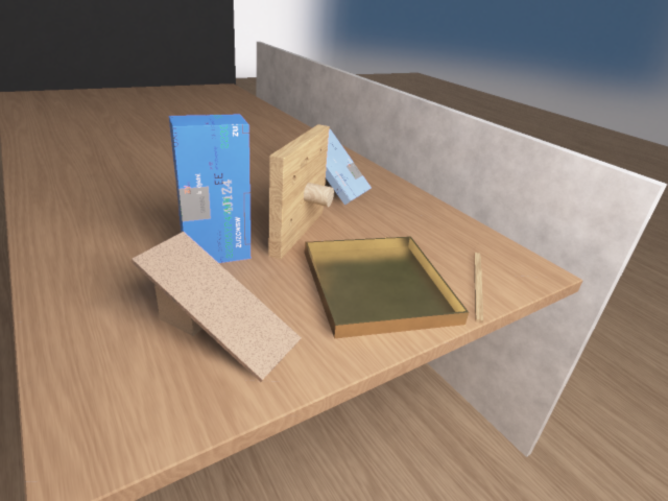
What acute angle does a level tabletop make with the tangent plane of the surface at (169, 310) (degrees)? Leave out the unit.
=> 90
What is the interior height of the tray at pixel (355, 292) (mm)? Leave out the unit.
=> 21
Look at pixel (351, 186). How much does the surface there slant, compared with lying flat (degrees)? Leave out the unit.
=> 41
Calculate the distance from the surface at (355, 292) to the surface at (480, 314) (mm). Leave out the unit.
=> 204
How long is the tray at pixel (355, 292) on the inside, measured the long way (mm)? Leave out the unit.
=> 229
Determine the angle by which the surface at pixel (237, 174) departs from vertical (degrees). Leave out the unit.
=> 0
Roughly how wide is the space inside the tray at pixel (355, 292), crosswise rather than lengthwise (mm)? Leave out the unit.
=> 205
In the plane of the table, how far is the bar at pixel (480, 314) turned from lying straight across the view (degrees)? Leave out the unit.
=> 75
